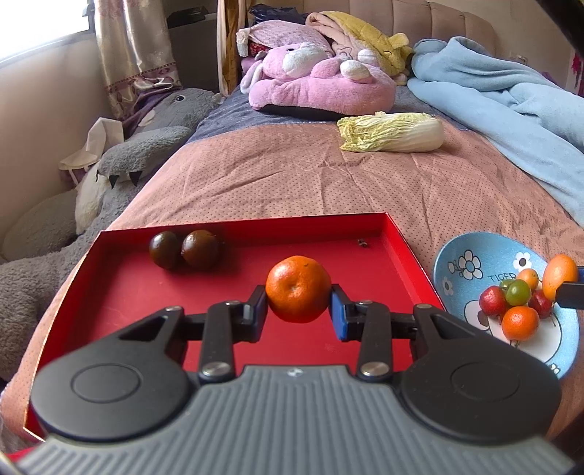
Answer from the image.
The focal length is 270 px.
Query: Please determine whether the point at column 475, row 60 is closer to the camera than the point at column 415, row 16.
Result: Yep
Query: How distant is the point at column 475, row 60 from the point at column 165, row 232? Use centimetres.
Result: 90.1
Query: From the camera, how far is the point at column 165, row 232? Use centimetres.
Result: 25.2
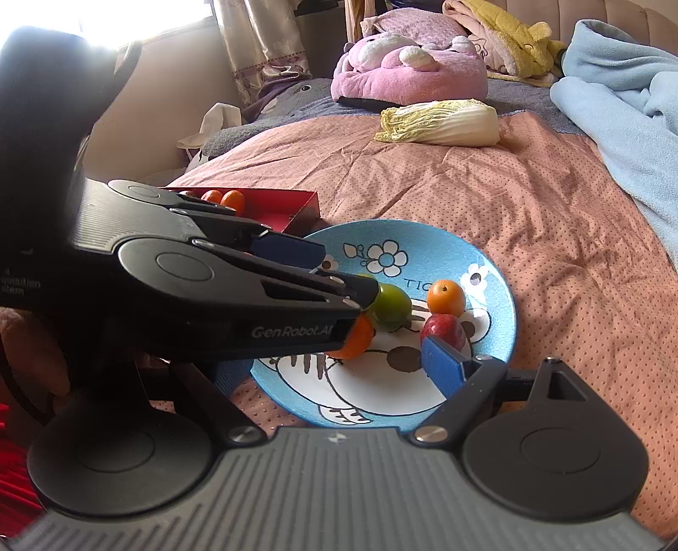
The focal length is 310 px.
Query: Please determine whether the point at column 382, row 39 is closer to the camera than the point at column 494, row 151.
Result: Nope
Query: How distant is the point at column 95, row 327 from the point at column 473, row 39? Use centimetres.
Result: 134.7
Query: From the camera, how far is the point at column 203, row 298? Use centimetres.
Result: 7.4
